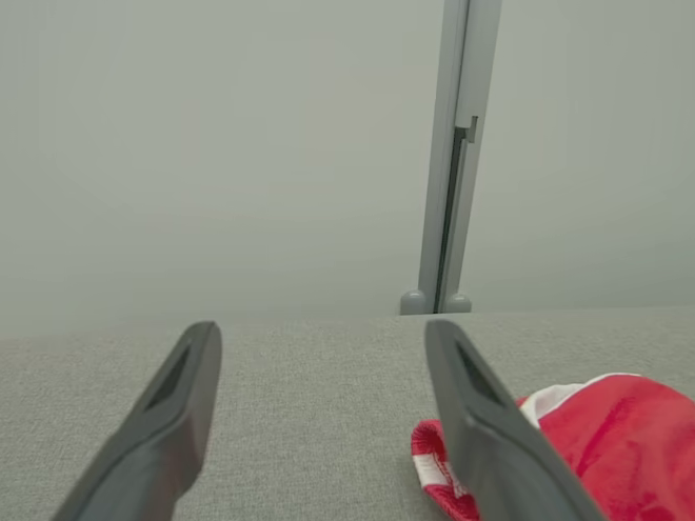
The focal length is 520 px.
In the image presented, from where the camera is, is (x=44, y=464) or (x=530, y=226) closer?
(x=44, y=464)

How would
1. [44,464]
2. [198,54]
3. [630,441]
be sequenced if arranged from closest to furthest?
[630,441] → [44,464] → [198,54]

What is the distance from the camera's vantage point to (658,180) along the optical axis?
76.2 cm

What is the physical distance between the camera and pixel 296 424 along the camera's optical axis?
32.9 centimetres

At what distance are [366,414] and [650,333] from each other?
284 mm

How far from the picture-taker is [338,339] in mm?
447

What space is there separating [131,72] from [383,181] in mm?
358

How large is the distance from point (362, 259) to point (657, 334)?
0.422 meters

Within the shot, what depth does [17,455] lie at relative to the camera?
30.5 centimetres

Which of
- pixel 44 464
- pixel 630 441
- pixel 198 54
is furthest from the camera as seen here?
pixel 198 54

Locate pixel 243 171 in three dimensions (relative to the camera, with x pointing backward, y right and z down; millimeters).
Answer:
(-720, -141, -124)

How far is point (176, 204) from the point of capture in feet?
2.391

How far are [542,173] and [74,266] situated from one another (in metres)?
0.691

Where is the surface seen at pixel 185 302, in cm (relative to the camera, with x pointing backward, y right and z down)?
(-79.0, -24.7, 6.5)

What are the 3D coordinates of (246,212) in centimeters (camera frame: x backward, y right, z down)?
(-74.2, -14.1, -6.9)

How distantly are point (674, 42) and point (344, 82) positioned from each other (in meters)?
0.431

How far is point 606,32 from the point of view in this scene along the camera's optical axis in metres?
0.676

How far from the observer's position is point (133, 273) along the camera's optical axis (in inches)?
30.01

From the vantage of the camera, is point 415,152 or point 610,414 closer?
point 610,414

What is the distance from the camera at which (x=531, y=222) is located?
0.773 meters

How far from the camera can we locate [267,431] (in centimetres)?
32.3

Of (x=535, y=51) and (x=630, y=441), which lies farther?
(x=535, y=51)

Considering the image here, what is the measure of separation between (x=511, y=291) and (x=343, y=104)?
385 mm
